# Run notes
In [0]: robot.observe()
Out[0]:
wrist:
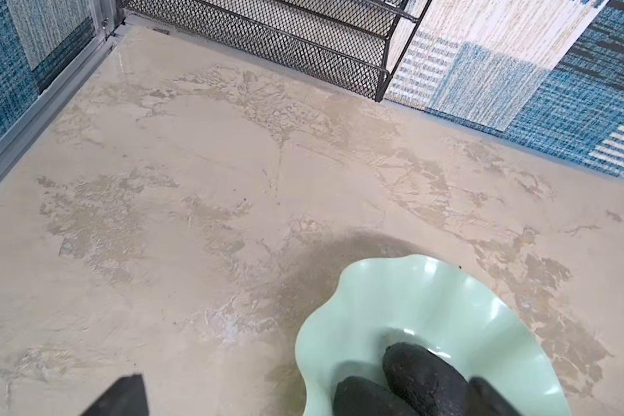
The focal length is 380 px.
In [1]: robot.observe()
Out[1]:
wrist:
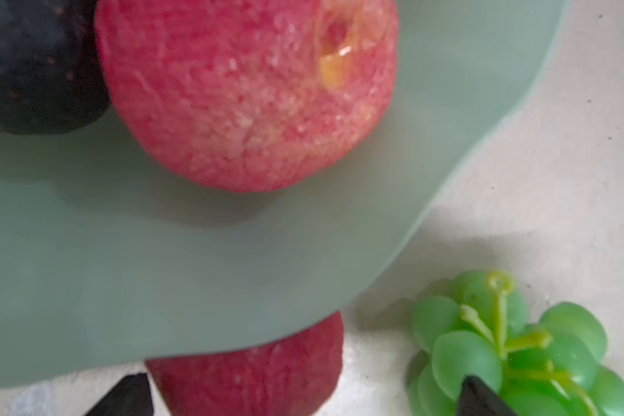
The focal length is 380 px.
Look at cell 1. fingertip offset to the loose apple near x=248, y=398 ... Left 1.2 centimetres, up 0.6 centimetres and back 0.3 centimetres
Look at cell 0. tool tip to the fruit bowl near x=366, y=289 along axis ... 20.5 centimetres
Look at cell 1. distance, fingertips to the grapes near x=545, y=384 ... 6.8 centimetres
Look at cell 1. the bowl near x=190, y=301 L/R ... Left
